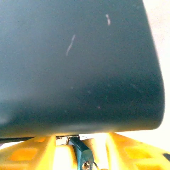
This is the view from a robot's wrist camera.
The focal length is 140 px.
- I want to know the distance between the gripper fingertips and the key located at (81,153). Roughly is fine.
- 1 centimeter
